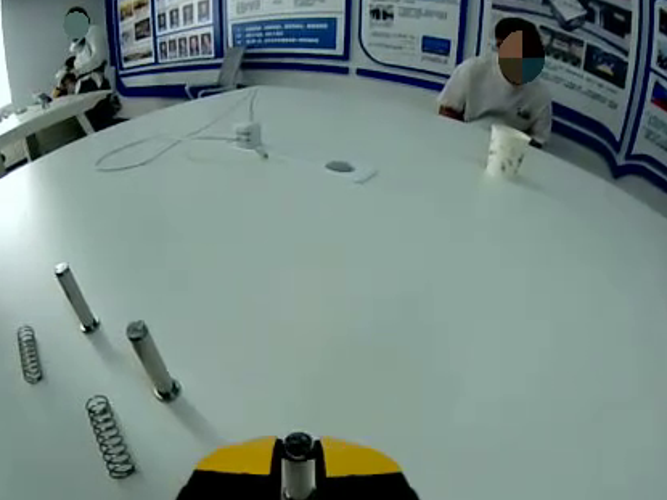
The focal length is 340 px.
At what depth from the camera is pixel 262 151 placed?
49.5 centimetres

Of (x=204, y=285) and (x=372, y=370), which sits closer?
(x=372, y=370)

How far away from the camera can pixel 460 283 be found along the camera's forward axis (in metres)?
0.279

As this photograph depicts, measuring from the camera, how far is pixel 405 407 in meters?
0.180

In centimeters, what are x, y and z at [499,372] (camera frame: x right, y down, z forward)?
(11.7, 8.1, 20.4)

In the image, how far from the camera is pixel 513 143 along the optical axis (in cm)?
47.6

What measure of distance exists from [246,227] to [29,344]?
0.759 ft

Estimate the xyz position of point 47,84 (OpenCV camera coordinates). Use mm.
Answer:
(-3556, -2283, 2772)

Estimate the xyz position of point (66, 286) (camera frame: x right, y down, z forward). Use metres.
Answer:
(-0.179, 0.021, 0.175)

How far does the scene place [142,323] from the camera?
14.2 centimetres

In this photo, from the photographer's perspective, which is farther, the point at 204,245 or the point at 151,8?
the point at 151,8

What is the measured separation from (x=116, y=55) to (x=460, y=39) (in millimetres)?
4256

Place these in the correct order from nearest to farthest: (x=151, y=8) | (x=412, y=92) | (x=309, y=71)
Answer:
(x=412, y=92), (x=309, y=71), (x=151, y=8)

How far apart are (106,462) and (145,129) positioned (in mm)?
742

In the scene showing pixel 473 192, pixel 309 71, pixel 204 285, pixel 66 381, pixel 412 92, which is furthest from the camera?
pixel 309 71

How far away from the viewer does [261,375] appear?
0.630 ft

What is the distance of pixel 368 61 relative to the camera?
2.023 m

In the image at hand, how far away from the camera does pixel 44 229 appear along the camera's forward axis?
12.28 inches

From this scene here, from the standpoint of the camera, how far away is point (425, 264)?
298mm

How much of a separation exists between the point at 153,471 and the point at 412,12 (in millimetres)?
2307

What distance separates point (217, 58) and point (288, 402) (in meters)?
3.227

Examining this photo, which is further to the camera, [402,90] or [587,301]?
[402,90]

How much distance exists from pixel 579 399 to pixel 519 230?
236 mm
